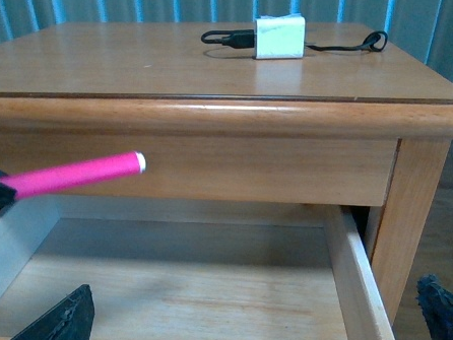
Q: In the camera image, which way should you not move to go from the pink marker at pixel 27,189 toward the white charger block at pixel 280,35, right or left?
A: left
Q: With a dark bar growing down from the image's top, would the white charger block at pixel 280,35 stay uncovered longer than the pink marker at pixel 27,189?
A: no
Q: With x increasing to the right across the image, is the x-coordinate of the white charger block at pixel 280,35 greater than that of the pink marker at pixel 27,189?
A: yes
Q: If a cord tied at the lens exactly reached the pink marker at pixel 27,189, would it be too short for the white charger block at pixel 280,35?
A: yes
